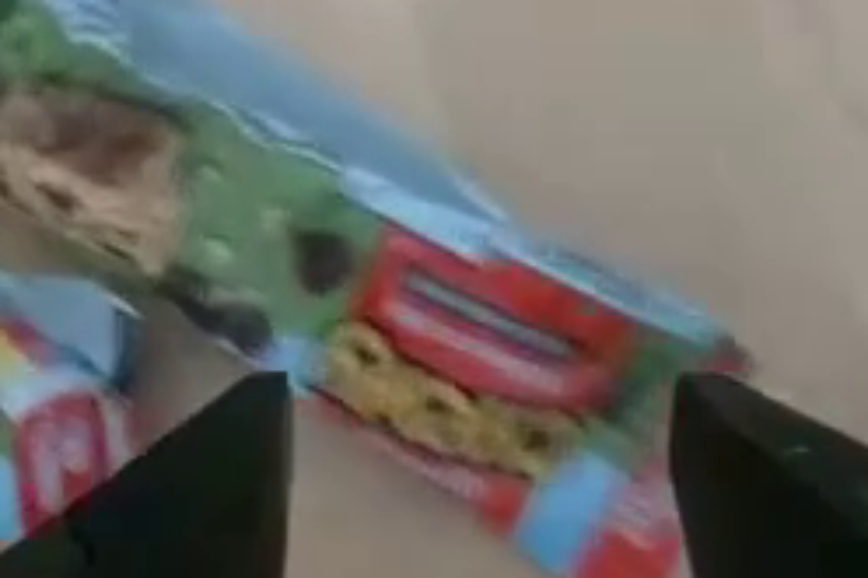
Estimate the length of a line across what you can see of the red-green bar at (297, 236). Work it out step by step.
Real size ≈ 3.4 cm
Endpoints: (228, 340), (376, 119)
Size in the image = √((376 − 228)² + (340 − 119)²) = 266 px
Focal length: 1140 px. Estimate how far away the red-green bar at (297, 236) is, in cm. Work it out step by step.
Distance = focal length × real size ÷ size in the image = 1140 × 3.4 ÷ 266 = 14.6 cm
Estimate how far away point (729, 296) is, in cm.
15.5
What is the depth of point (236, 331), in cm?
14.2
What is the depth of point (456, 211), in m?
0.14
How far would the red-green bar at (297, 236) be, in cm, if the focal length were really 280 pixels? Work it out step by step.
Distance = focal length × real size ÷ size in the image = 280 × 3.4 ÷ 266 = 3.6 cm
